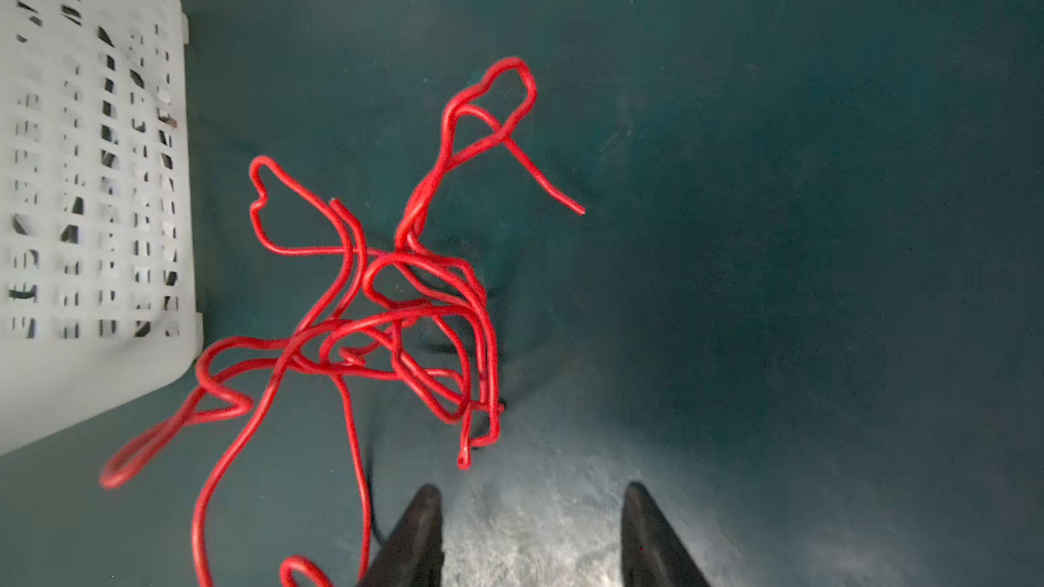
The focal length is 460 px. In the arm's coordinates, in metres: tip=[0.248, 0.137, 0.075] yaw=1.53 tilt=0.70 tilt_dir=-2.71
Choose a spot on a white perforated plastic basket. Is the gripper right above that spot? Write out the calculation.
White perforated plastic basket: pixel (37, 317)
Going straight down, the gripper lands at: (594, 434)
Offset right in the image: about -0.160 m
Offset up in the image: about 0.039 m
Image right, in the arm's axes = (cos(yaw), sin(yaw)) = (cos(1.53), sin(1.53)) = (0.041, 0.999)
Image up, in the arm's axes = (-sin(yaw), cos(yaw)) = (-0.999, 0.041)
Move = offset right * image right + offset up * image up = -0.160 * (0.041, 0.999) + 0.039 * (-0.999, 0.041) = (-0.046, -0.158) m
New position = tip + move = (0.248, 0.137) + (-0.046, -0.158) = (0.202, -0.021) m
Length of the move = sqrt((-0.046)^2 + (-0.158)^2) = 0.165 m
Lined up (within 0.02 m)? 0.165 >= 0.02, so no
